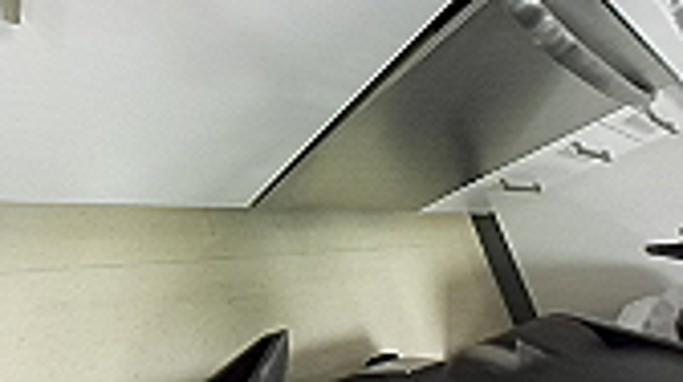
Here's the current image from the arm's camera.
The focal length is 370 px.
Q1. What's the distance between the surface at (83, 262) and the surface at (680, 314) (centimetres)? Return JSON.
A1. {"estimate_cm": 123.1}

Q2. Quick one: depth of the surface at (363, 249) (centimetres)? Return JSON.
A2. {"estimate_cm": 120.4}

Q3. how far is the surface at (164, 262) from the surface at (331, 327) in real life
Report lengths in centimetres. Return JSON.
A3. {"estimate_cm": 46.0}

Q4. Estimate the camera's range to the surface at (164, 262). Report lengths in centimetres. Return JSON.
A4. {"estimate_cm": 83.7}

